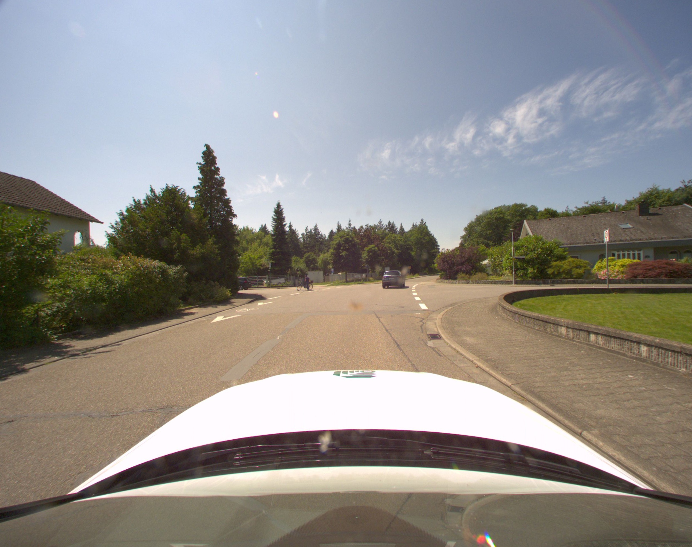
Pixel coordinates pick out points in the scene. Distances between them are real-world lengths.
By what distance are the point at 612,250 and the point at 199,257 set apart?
1375 inches

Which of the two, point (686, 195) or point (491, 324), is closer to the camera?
point (491, 324)

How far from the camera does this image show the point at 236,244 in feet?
72.1

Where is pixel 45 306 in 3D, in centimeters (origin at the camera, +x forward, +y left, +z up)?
(754, 890, -99)

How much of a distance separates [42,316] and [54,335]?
67 cm

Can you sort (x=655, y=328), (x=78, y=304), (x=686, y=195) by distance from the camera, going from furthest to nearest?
(x=686, y=195) → (x=78, y=304) → (x=655, y=328)

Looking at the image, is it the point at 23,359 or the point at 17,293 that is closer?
the point at 23,359

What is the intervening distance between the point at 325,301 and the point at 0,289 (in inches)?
411

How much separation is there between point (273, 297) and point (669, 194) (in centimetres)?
11089

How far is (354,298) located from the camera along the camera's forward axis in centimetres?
1518

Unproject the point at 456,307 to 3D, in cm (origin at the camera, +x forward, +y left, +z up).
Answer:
(1050, -427, -140)

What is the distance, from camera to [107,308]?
320 inches

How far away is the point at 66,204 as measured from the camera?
59.2 ft

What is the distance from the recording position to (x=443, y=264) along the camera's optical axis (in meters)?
32.8

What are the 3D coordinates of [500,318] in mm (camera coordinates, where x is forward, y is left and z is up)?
(7539, -4349, -1342)

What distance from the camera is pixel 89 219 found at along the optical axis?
1802 cm

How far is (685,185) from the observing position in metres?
72.9

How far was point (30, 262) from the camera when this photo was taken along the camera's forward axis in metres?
5.94

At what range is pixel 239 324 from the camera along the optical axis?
8351 mm

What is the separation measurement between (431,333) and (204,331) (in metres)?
6.37

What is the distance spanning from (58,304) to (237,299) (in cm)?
940

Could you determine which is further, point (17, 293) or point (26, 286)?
point (26, 286)

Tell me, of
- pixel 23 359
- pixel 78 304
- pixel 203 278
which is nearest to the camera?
pixel 23 359
